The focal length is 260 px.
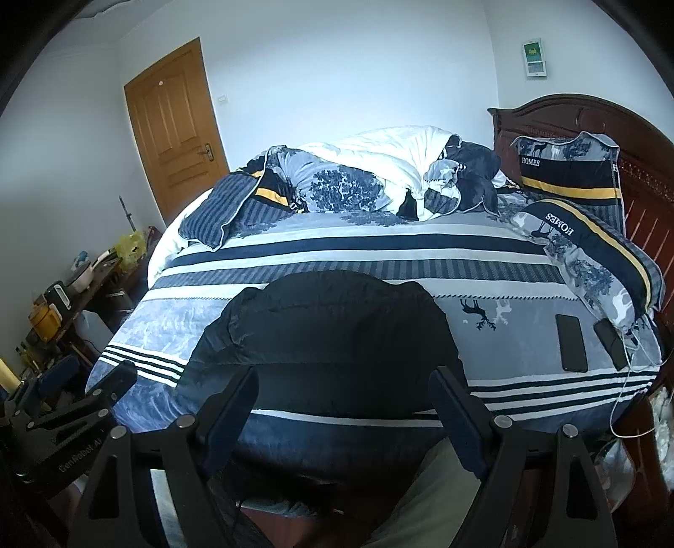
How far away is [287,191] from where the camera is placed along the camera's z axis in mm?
1154

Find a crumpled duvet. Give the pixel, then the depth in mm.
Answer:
(379, 177), 1006 mm

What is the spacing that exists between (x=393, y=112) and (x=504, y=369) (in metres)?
2.050

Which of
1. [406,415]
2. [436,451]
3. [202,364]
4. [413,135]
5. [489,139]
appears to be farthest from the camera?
[489,139]

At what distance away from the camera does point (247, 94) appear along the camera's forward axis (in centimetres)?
157.4

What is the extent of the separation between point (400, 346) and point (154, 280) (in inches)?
48.19

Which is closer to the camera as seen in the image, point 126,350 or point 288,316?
point 288,316

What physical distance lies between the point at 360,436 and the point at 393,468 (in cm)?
8.7

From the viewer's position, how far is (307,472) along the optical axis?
0.415 metres

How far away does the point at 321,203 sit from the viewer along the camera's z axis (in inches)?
44.06

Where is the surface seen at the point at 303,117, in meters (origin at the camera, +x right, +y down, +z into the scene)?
(-0.317, -1.473, 1.735)

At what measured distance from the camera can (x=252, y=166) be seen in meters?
1.175

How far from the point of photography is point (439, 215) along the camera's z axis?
954 millimetres

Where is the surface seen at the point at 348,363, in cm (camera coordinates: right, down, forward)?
(1.1, 11.9, 46.2)

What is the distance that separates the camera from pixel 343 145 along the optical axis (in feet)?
3.726

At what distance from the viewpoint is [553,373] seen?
1.297ft

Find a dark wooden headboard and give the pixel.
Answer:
(598, 126)

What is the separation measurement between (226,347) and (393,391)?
0.351 m

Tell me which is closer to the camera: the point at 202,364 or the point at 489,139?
the point at 202,364
